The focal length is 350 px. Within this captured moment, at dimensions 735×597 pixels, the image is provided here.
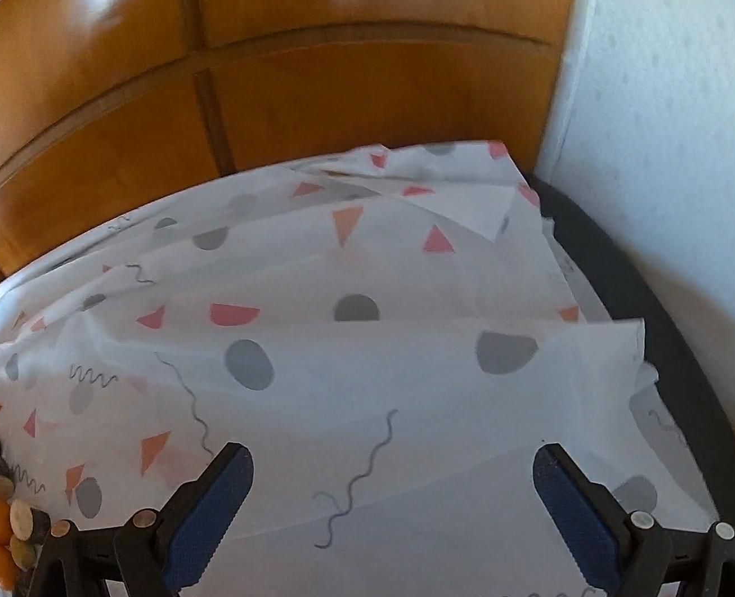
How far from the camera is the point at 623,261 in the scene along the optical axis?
0.282 m

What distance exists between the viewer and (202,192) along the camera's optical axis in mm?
325

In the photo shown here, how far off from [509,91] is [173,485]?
481 mm

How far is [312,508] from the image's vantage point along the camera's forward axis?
15.4 cm

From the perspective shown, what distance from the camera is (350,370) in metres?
0.173

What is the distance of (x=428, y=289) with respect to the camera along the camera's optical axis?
0.806 ft

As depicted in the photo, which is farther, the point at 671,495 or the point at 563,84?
the point at 563,84

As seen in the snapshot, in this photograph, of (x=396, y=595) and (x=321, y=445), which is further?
(x=321, y=445)

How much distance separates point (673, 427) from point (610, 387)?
0.334 ft

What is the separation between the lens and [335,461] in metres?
0.169

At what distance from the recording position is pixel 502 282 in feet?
0.816

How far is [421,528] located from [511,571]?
0.056 m

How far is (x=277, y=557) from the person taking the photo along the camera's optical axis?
0.451 feet

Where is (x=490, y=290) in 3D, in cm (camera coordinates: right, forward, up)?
(9.0, 24.5, 0.7)

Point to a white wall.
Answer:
[708,175]

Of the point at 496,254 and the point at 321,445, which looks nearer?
the point at 321,445

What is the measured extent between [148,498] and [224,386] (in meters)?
0.091

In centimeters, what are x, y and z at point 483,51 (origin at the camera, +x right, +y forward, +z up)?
(11.6, 28.9, 27.3)
